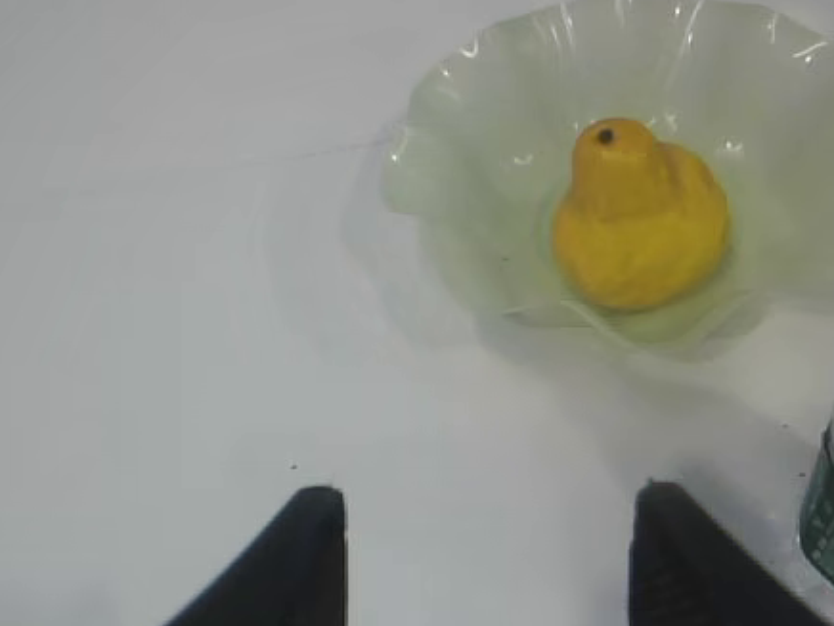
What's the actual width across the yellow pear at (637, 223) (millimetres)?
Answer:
That'd be about 69 millimetres.
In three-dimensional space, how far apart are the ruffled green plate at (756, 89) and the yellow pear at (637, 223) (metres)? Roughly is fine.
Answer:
approx 0.13 metres
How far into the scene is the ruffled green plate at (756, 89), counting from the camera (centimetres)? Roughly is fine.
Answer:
It's about 45 centimetres away.
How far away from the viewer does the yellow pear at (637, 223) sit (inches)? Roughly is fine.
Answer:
Approximately 14 inches.
